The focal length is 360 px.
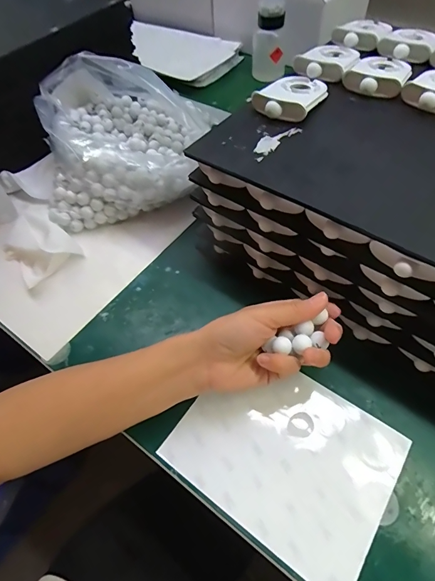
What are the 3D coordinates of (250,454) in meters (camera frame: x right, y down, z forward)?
(0.028, 0.139, 0.302)

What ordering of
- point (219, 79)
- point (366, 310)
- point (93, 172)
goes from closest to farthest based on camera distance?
point (366, 310) < point (93, 172) < point (219, 79)

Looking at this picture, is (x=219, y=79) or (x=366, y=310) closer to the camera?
(x=366, y=310)

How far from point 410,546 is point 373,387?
121 millimetres

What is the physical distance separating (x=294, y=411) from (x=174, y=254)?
0.228 metres

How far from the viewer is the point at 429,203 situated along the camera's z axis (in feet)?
0.925

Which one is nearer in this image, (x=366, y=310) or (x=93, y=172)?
(x=366, y=310)

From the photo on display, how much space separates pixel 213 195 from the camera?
0.352 m

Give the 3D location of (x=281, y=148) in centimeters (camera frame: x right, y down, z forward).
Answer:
(5.9, -13.1, 32.8)

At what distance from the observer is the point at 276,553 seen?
266 mm

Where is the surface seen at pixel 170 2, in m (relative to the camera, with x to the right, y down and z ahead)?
(-0.113, -0.689, 0.854)

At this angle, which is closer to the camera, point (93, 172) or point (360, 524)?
point (360, 524)

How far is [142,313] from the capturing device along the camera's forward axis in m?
0.388

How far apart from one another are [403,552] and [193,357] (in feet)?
0.693

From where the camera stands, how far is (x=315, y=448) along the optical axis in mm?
309

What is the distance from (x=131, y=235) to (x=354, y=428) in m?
0.331

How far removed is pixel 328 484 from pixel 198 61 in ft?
2.323

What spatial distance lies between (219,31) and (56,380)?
81.5 cm

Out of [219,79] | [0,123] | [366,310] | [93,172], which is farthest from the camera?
[219,79]

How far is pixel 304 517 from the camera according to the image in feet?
0.915

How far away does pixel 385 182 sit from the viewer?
294mm

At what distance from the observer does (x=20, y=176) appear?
0.498 m

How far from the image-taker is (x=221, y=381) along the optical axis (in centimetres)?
29.5
